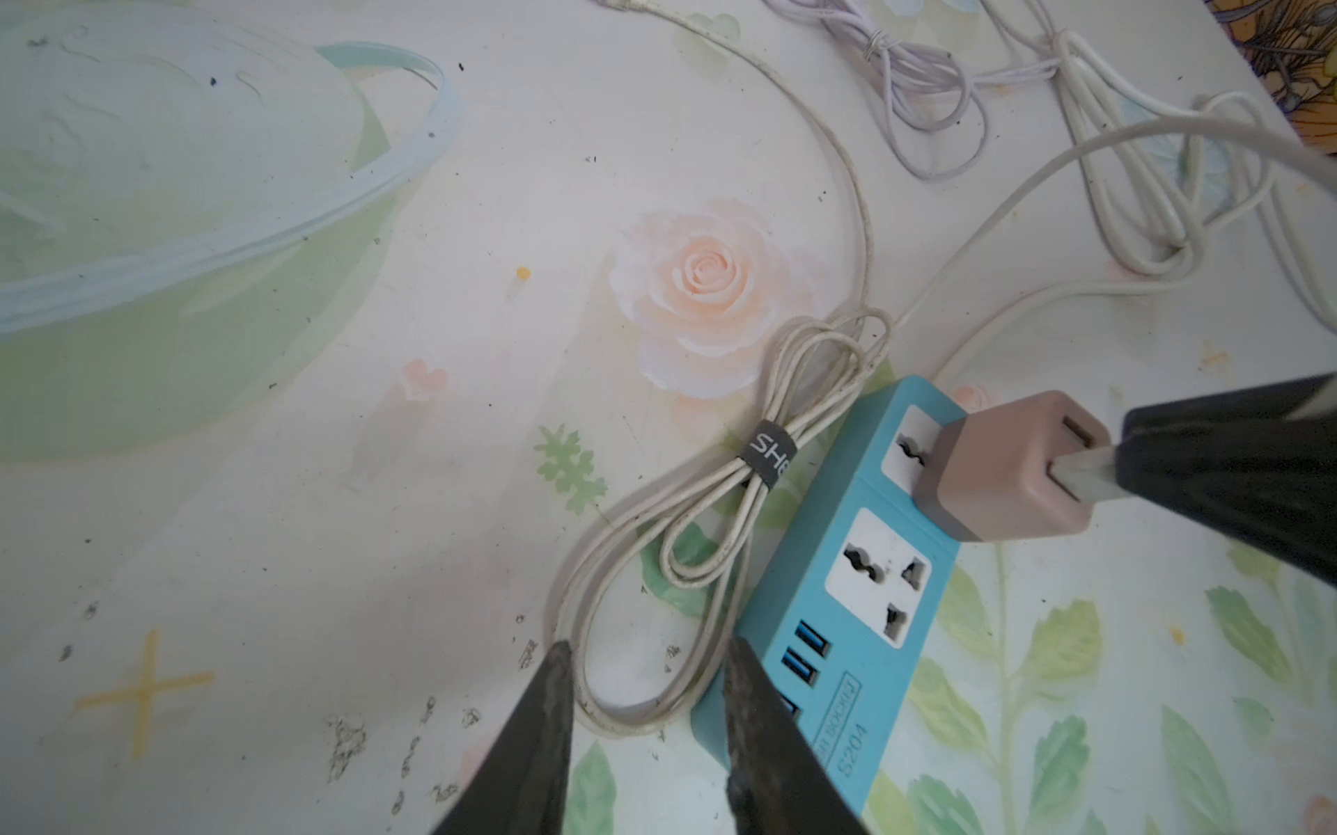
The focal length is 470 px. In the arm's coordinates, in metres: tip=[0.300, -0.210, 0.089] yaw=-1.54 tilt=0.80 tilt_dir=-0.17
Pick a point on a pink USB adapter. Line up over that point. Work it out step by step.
Pink USB adapter: at (1006, 477)
Spot straight below the gripper: (610, 623)
Offset right in the image ≈ 0.116 m
Offset up in the image ≈ 0.043 m
Image right, in the arm's axes = (cos(yaw), sin(yaw)) = (cos(-1.54), sin(-1.54)) = (0.031, -1.000)
Image up, in the arm's axes = (-sin(yaw), cos(yaw)) = (1.000, 0.031)
Move = offset right × image right + offset up × image up = 0.116 × (0.031, -1.000) + 0.043 × (1.000, 0.031) = (0.047, -0.115) m
New position = tip + move = (0.300, -0.210) + (0.047, -0.115) = (0.347, -0.325) m
Length of the move = √(0.047² + (-0.115)²) = 0.124 m
Lined up before moving (within 0.02 m)? 0.124 ≥ 0.02, so no
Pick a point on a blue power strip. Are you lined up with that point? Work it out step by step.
Blue power strip: at (854, 592)
Spot straight below the gripper: (610, 623)
Offset right in the image ≈ 0.083 m
Offset up in the image ≈ 0.010 m
Image right, in the arm's axes = (cos(yaw), sin(yaw)) = (cos(-1.54), sin(-1.54)) = (0.031, -1.000)
Image up, in the arm's axes = (-sin(yaw), cos(yaw)) = (1.000, 0.031)
Move = offset right × image right + offset up × image up = 0.083 × (0.031, -1.000) + 0.010 × (1.000, 0.031) = (0.013, -0.083) m
New position = tip + move = (0.300, -0.210) + (0.013, -0.083) = (0.313, -0.293) m
Length of the move = √(0.013² + (-0.083)²) = 0.084 m
Lined up (within 0.02 m)? 0.084 ≥ 0.02, so no
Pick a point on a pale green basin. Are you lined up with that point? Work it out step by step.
Pale green basin: at (181, 218)
Spot straight below the gripper: (610, 623)
Offset right in the image ≈ -0.171 m
Offset up in the image ≈ 0.140 m
Image right, in the arm's axes = (cos(yaw), sin(yaw)) = (cos(-1.54), sin(-1.54)) = (0.031, -1.000)
Image up, in the arm's axes = (-sin(yaw), cos(yaw)) = (1.000, 0.031)
Move = offset right × image right + offset up × image up = -0.171 × (0.031, -1.000) + 0.140 × (1.000, 0.031) = (0.135, 0.175) m
New position = tip + move = (0.300, -0.210) + (0.135, 0.175) = (0.435, -0.035) m
Length of the move = √(0.135² + 0.175²) = 0.221 m
Lined up (within 0.02 m)? 0.221 ≥ 0.02, so no
